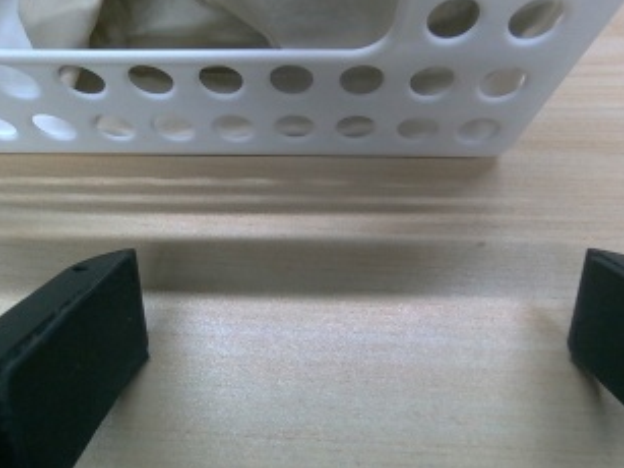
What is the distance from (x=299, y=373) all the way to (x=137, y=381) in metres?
0.035

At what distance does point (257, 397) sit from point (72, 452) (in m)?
0.036

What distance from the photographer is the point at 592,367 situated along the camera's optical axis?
87mm

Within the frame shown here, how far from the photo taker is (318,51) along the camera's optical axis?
8.2 cm

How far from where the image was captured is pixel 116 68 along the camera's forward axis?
0.087 m

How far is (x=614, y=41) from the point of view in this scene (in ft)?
0.461

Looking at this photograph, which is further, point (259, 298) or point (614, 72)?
point (614, 72)

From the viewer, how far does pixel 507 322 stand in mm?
99

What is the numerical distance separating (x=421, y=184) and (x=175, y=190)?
0.064m

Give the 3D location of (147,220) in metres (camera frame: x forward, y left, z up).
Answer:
(0.111, 0.041, 0.003)

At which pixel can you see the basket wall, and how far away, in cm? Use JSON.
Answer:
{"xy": [218, 104], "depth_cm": 9.6}

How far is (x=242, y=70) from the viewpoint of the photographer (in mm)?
86

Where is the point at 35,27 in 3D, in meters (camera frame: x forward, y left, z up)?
(0.104, 0.065, 0.049)

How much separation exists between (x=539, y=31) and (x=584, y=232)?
5.6 centimetres

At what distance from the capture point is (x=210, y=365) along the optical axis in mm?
95

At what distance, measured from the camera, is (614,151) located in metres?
0.121

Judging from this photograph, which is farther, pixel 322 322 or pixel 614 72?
pixel 614 72
